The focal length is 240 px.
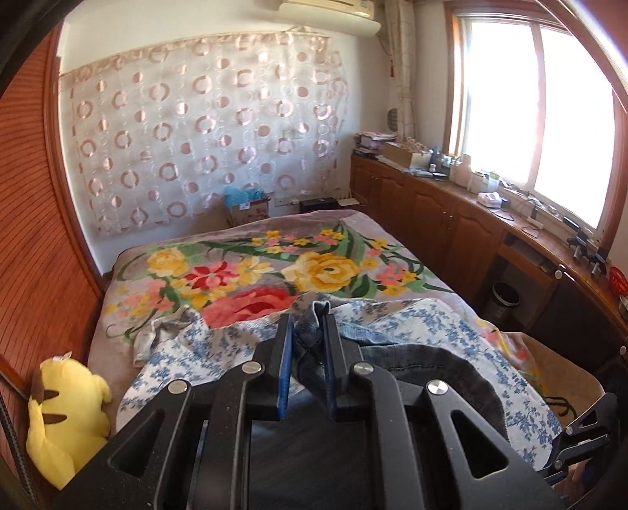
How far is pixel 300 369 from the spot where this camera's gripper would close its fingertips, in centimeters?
2.4

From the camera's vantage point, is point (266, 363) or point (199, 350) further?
point (199, 350)

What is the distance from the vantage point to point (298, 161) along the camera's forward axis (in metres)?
1.88

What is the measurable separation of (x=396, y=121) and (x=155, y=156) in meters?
2.01

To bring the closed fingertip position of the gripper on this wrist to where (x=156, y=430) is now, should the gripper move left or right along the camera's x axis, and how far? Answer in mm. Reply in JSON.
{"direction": "left", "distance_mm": 45}

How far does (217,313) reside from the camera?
79.3cm

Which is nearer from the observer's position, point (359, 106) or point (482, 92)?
point (482, 92)

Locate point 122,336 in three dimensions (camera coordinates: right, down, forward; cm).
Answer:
(-60.7, 24.1, 59.7)

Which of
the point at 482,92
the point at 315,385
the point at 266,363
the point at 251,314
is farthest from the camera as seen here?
the point at 482,92

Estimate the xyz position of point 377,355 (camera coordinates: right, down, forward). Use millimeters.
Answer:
(38, 50, 122)

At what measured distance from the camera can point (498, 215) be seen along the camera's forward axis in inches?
40.24

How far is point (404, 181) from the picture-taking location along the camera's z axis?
1.59m

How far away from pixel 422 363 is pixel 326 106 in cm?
207.7

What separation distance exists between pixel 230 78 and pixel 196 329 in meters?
1.68

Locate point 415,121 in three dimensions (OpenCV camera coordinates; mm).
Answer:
(923, -1218, 1672)

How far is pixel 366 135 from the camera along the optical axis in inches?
72.24

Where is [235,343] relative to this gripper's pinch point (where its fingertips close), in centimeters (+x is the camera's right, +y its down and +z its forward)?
(-20.5, 19.1, 50.9)

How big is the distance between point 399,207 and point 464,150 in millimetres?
726

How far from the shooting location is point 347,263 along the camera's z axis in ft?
3.52

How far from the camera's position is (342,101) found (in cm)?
171.7

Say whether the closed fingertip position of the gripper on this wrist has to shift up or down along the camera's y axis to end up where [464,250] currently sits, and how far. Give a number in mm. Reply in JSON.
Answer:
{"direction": "up", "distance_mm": 111}

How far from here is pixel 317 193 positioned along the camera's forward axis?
209.7 cm

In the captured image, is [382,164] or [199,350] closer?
[199,350]

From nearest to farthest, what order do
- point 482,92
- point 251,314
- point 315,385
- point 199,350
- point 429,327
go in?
1. point 315,385
2. point 429,327
3. point 199,350
4. point 251,314
5. point 482,92

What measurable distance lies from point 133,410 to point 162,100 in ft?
5.94

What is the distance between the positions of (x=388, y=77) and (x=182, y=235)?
2.36 metres

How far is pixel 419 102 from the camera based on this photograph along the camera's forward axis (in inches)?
61.81
